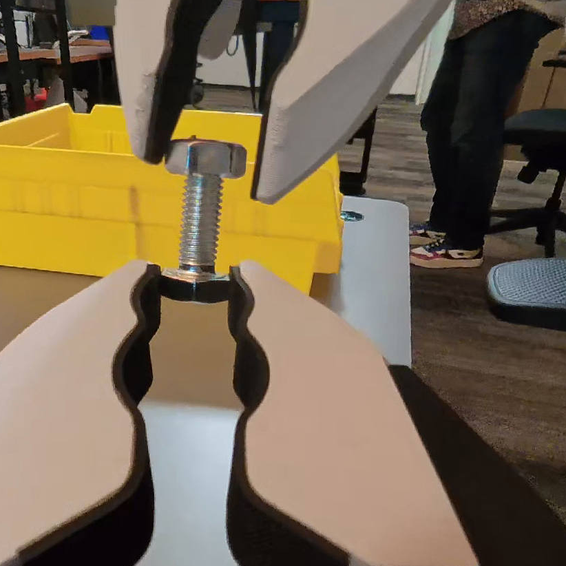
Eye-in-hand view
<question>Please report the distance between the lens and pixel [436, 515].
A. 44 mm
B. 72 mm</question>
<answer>B</answer>
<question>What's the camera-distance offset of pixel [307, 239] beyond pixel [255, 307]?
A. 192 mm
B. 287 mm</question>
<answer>B</answer>
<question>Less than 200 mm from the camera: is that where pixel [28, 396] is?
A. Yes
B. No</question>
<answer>A</answer>
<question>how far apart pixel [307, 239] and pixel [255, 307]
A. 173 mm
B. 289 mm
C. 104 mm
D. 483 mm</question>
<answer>B</answer>
